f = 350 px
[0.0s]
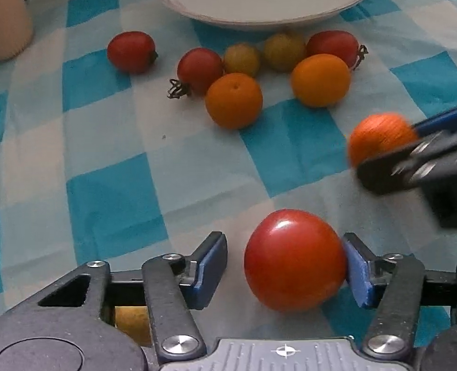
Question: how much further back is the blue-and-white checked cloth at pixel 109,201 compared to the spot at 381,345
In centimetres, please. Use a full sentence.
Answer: Compared with the spot at 381,345, the blue-and-white checked cloth at pixel 109,201 is farther from the lens by 13.3cm.

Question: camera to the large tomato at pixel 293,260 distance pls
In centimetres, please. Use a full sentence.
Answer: Relative to the camera, the large tomato at pixel 293,260 sits at a depth of 12.1cm.

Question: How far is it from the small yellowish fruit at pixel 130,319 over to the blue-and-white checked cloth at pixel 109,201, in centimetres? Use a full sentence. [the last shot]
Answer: As the crow flies, the small yellowish fruit at pixel 130,319 to the blue-and-white checked cloth at pixel 109,201 is 7.6cm.

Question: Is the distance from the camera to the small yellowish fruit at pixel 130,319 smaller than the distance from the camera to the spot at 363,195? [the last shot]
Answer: Yes.

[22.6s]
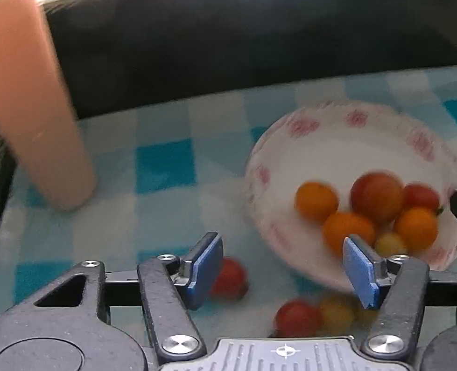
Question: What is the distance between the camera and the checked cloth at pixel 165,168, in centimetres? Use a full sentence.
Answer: Along the camera's viewing axis, the checked cloth at pixel 165,168 is 31.5cm out.

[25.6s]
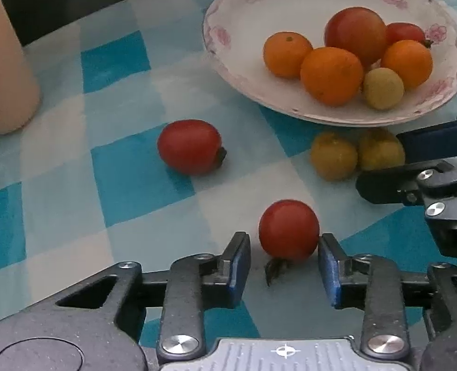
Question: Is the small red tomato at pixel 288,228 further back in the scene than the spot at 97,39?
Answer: No.

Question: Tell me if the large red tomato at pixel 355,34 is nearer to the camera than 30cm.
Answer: Yes.

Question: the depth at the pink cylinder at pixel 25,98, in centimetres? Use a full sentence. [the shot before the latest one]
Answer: The pink cylinder at pixel 25,98 is at a depth of 19.8cm.

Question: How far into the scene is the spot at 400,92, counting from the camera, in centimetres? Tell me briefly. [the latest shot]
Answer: From the lens, the spot at 400,92 is about 18.2cm away.

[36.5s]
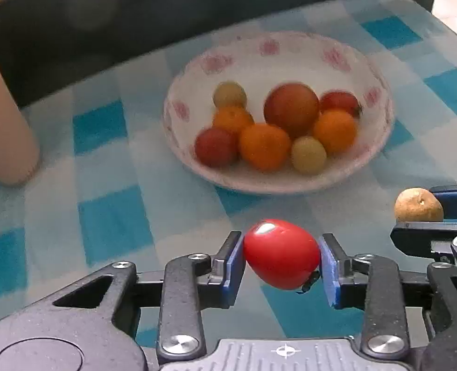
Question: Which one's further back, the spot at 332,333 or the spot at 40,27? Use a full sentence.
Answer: Between the spot at 332,333 and the spot at 40,27, the more distant from the lens is the spot at 40,27.

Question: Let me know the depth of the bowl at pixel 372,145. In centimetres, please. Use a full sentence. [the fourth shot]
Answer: Looking through the camera, the bowl at pixel 372,145 is about 22.9cm away.

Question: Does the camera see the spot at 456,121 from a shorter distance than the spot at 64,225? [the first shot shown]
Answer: Yes.

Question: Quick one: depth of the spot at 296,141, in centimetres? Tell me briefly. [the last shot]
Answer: The spot at 296,141 lies at roughly 24.0cm from the camera.

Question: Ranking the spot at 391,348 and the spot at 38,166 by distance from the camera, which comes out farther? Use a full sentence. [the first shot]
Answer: Seen from the camera, of the spot at 391,348 and the spot at 38,166 the further one is the spot at 38,166.

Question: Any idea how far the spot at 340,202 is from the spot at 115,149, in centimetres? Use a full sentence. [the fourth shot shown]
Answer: From the spot at 340,202 to the spot at 115,149 it is 19.7cm.

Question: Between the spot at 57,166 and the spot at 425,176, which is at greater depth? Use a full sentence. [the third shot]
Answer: Comparing the spot at 425,176 and the spot at 57,166, the more distant object is the spot at 57,166.

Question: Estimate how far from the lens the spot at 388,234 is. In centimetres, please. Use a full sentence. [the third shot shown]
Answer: Looking through the camera, the spot at 388,234 is about 16.8cm away.

